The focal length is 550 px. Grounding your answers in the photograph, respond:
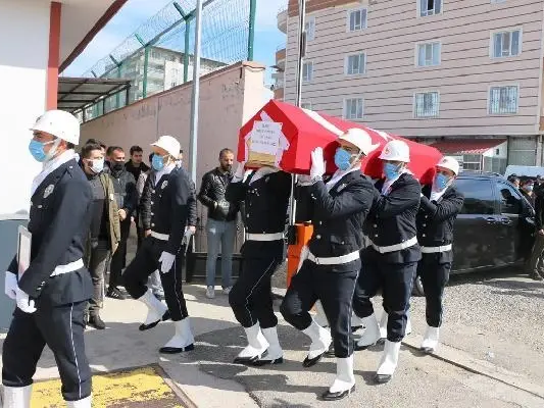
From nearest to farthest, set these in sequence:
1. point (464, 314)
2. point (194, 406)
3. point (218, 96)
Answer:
point (194, 406), point (464, 314), point (218, 96)

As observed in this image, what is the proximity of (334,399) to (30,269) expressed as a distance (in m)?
2.31

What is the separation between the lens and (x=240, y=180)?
484cm

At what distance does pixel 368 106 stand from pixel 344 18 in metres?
5.80

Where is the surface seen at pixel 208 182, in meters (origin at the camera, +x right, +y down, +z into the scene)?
(-0.80, -0.28, 6.98)

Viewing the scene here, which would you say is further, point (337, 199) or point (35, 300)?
point (337, 199)

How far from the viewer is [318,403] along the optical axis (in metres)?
3.99

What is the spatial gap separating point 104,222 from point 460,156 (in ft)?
75.1

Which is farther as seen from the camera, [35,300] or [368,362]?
[368,362]

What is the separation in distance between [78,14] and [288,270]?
3757mm

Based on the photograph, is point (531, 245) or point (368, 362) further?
point (531, 245)

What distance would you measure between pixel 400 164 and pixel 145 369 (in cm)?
270

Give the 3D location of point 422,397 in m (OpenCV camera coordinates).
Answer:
(1.15, 1.48, 4.19)

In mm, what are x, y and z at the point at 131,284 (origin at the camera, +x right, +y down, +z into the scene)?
(-1297, 738, 5082)

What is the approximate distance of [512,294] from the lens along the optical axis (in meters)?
8.01

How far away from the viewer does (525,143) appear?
2520 cm

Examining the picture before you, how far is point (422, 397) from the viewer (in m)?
4.19

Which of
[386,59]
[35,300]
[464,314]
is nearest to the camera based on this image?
[35,300]

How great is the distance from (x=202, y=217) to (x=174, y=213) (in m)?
3.95

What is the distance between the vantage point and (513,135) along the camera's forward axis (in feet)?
82.9

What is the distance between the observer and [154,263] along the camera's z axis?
5055 mm

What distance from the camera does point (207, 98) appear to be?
9.14 meters

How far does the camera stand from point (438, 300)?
514 cm
